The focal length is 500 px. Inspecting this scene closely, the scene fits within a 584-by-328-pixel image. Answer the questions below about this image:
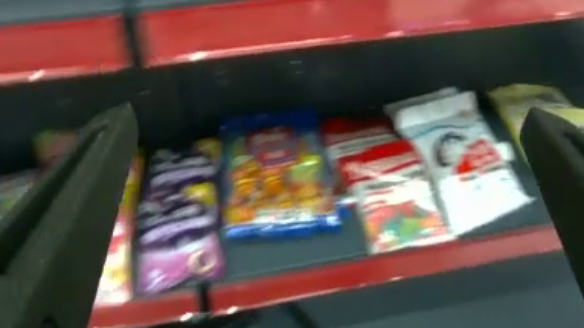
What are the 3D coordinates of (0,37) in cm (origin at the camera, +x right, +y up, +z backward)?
(-21.6, 9.4, -36.7)

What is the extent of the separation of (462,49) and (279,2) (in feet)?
1.813

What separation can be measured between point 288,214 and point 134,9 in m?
0.396

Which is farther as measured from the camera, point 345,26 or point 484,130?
point 484,130

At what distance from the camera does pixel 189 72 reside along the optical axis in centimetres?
77.1

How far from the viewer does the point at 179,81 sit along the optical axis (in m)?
0.781

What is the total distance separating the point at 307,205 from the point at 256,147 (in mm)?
132

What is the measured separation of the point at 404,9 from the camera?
39.7cm

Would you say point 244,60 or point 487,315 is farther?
point 487,315

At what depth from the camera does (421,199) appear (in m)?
0.727

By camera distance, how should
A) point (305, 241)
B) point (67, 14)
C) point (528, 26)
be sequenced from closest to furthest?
point (67, 14)
point (305, 241)
point (528, 26)

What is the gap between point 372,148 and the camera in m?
0.775

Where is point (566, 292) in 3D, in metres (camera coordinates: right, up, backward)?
(0.591, -0.276, -1.071)

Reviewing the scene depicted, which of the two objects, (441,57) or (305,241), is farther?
(441,57)

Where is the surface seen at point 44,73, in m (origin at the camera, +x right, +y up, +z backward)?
(-0.190, 0.069, -0.381)

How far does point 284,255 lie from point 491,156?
354mm

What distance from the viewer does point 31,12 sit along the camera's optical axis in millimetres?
368

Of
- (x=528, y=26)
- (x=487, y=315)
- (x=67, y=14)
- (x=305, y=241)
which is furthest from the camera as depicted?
(x=487, y=315)

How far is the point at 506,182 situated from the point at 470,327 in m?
0.420

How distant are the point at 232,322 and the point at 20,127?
21.22 inches

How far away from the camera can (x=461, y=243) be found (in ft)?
2.338

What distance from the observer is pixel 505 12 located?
411 mm

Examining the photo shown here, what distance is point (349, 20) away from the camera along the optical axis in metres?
0.394
